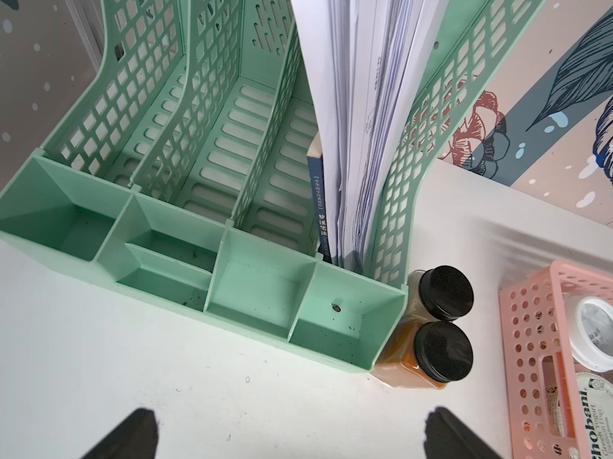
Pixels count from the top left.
What's the lid at pixel x=443, y=350's width?
A) 7.8 centimetres B) 4.5 centimetres
Answer: B)
How far back from the lens is the Chobani cup at pixel x=611, y=423?
A) 39.8 centimetres B) 14.3 centimetres C) 20.1 centimetres D) 28.3 centimetres
Answer: D)
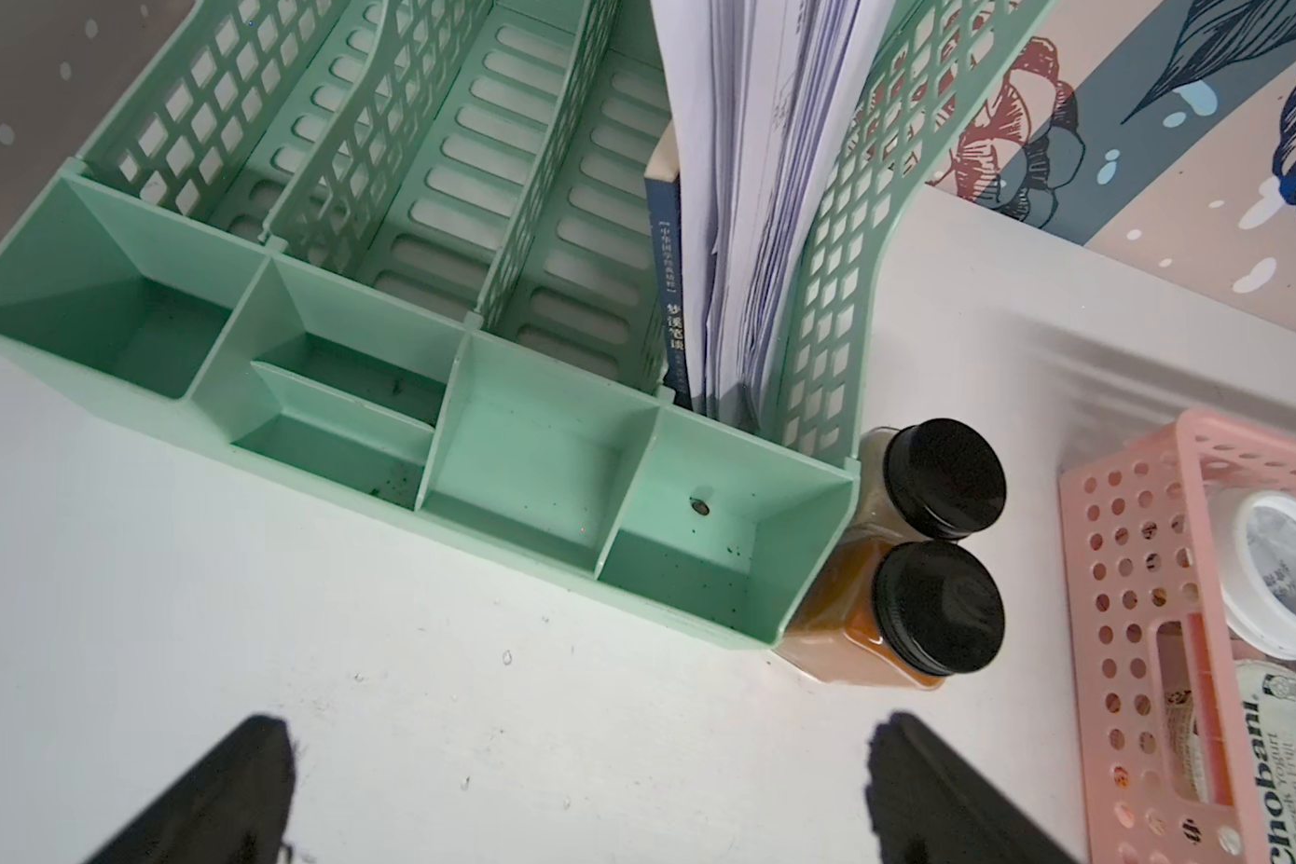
How far back from the lens is the basket at pixel x=1180, y=851?
A) 25.8 centimetres B) 50.0 centimetres
Answer: A)
